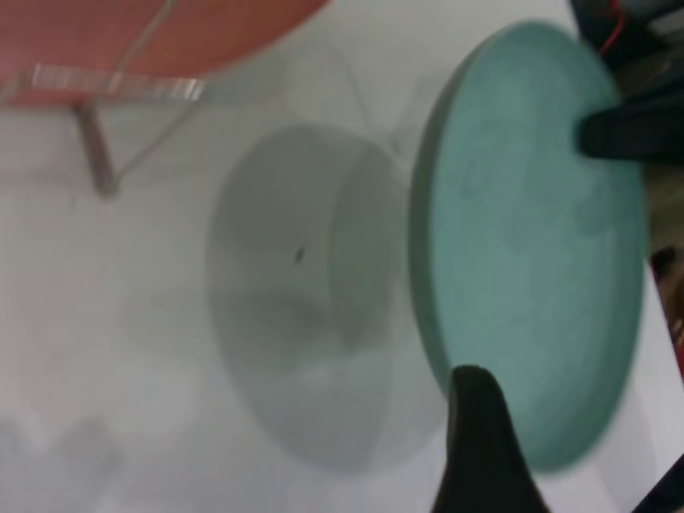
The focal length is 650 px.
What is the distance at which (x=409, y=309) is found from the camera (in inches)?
16.09

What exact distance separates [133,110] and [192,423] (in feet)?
0.479

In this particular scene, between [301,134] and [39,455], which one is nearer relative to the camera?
[39,455]

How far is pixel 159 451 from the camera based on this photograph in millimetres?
275

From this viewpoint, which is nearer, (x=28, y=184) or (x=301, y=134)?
(x=28, y=184)

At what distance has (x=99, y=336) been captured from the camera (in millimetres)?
269

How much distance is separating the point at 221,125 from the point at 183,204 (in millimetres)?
54

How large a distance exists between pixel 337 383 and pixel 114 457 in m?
0.126

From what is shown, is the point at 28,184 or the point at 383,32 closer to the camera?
the point at 28,184

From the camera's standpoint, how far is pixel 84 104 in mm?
288

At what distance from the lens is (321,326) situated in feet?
1.161

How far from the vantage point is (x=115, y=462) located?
10.29 inches

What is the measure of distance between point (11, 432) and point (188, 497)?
3.07 inches

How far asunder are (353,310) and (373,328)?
0.018 metres

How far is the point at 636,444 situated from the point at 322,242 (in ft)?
1.301

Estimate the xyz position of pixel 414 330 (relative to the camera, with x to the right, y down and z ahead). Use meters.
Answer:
(0.040, 0.041, 0.406)

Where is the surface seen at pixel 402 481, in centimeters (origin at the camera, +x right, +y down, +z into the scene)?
(3.0, 12.2, 36.9)

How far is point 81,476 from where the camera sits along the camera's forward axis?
251mm

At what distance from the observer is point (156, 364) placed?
0.283m

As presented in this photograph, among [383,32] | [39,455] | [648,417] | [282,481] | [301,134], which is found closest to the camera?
[39,455]

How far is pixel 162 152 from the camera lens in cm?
31.1

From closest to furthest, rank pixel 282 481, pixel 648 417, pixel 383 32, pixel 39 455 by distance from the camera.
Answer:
1. pixel 39 455
2. pixel 282 481
3. pixel 383 32
4. pixel 648 417

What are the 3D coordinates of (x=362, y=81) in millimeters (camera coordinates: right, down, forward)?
(9, -120, 430)
